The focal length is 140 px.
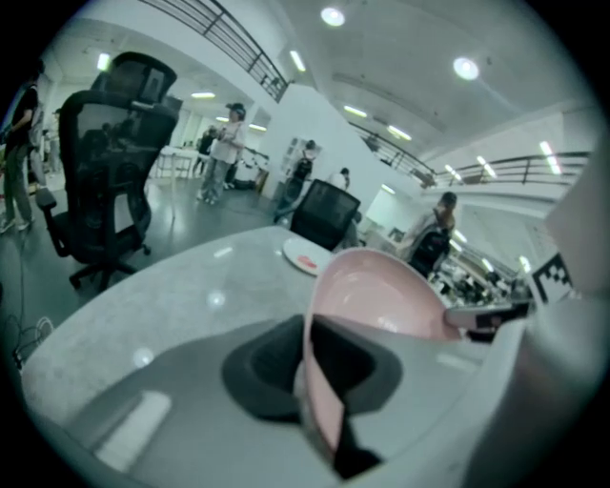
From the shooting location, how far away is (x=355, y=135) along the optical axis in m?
3.13

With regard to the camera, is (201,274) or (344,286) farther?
(201,274)

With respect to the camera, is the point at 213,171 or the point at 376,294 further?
the point at 213,171

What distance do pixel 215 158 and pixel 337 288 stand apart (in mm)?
2335

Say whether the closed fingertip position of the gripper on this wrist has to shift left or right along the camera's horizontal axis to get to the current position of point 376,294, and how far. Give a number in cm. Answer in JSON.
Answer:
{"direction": "right", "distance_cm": 7.9}

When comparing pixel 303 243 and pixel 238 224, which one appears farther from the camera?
pixel 238 224

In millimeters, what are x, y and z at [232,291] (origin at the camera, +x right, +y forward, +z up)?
(-109, 191, -68)

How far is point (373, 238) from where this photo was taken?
199.0 centimetres

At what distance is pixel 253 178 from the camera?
342.8 cm

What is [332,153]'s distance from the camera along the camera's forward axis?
335.5cm

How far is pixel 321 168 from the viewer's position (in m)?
3.50

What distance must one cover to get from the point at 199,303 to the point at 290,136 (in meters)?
4.41

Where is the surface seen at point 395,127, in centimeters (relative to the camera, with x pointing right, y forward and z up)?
(395.6, 473.6, 527.7)

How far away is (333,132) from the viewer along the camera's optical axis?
316.2cm

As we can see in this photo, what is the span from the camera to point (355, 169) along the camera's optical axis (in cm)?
342.4

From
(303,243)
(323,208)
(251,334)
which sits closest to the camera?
(251,334)

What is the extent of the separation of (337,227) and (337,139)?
335.7 centimetres

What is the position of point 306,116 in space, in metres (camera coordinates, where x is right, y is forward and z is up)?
(-0.008, 3.118, 3.470)

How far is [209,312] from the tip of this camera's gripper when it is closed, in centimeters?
13.7

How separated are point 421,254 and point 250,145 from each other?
16.430ft

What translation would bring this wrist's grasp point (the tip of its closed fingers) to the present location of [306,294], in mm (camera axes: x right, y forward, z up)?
(-8, 147, -38)

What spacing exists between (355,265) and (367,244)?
205.2cm

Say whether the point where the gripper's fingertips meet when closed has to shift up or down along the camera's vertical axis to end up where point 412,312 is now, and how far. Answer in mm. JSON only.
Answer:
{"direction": "down", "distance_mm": 42}

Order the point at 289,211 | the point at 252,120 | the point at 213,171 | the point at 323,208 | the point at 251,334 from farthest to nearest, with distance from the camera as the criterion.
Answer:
the point at 252,120 → the point at 213,171 → the point at 323,208 → the point at 289,211 → the point at 251,334

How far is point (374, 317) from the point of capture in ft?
0.49

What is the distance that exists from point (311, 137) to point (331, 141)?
539mm

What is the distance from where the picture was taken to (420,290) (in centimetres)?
17.3
